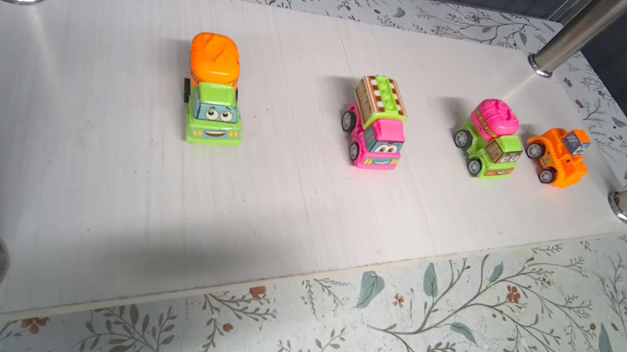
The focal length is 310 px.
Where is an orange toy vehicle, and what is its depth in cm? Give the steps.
Location: (559, 147)
Edges: (555, 186), (559, 128)
Size in pixels = sqrt((559 - 555)^2 + (186 - 128)^2) = 58 px
Physical size: about 4.6 cm
Distance = focal length * physical size / size in pixels = 310 * 4.6 / 58 = 24.6 cm
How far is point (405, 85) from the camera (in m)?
0.26
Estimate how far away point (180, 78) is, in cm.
19.2
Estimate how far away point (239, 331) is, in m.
0.21
